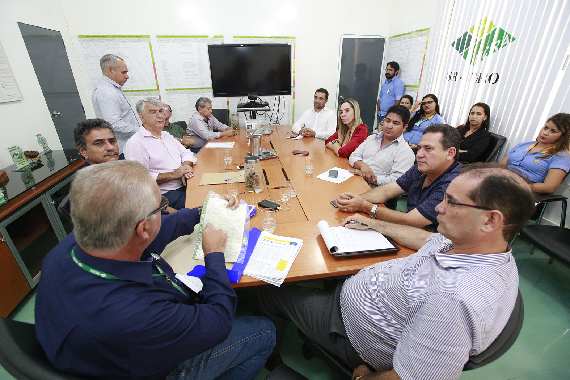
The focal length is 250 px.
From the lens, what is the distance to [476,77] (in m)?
3.44

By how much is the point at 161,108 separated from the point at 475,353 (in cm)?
282

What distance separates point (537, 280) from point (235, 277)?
2723mm

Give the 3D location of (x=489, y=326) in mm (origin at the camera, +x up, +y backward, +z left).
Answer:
(-414, -759, -617)

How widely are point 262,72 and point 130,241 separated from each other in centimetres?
451

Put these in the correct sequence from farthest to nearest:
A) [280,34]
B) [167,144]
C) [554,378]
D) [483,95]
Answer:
[280,34]
[483,95]
[167,144]
[554,378]

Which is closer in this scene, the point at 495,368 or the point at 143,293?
the point at 143,293

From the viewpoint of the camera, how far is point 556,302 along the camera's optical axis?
2.00m

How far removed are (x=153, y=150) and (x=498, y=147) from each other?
3.87m

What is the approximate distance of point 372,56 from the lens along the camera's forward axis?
5.39m

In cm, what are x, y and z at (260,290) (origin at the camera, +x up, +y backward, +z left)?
(-59, -149, 14)

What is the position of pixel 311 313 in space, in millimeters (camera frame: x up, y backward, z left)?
(-636, -1290, -134)

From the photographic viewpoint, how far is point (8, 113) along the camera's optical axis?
8.79 ft

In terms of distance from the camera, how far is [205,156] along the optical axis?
302cm

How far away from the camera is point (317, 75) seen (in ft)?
17.5

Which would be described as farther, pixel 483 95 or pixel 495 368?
pixel 483 95

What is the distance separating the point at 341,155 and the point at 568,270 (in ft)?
7.78

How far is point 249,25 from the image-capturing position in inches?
186

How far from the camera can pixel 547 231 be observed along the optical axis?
80.3 inches

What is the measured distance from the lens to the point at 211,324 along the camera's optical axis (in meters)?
0.86

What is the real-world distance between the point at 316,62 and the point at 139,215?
530cm

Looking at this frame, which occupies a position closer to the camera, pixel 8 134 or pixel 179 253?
pixel 179 253

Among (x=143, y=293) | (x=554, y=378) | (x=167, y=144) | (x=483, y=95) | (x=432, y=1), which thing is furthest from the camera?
(x=432, y=1)
